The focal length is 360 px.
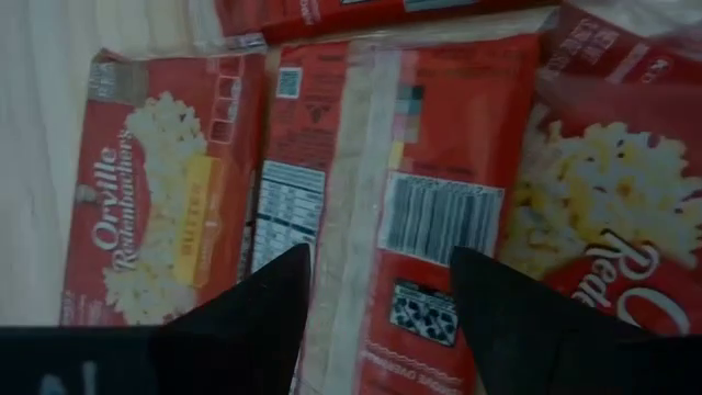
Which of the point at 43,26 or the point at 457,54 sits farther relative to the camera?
the point at 43,26

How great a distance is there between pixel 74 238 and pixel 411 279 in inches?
7.66

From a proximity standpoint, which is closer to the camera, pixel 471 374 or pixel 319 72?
pixel 471 374

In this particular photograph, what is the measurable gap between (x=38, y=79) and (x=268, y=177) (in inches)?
6.77

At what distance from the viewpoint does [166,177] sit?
0.592 ft

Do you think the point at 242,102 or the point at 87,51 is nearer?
the point at 242,102

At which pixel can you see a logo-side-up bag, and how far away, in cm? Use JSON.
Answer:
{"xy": [155, 232], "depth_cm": 18.3}

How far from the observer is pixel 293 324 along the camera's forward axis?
3.29 inches

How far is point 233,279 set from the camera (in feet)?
0.550

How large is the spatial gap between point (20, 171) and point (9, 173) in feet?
0.033

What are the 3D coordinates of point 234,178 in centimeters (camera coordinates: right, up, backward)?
(-5.6, 1.1, -16.6)

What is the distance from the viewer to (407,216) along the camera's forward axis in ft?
0.410

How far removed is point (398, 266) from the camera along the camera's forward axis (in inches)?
5.01

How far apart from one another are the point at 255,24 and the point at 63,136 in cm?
14.5

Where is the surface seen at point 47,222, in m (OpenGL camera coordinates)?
(-0.183, -0.013, -0.211)

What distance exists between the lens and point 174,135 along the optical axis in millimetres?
179

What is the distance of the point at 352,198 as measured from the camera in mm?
138

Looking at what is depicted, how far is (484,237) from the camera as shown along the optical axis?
0.113 m
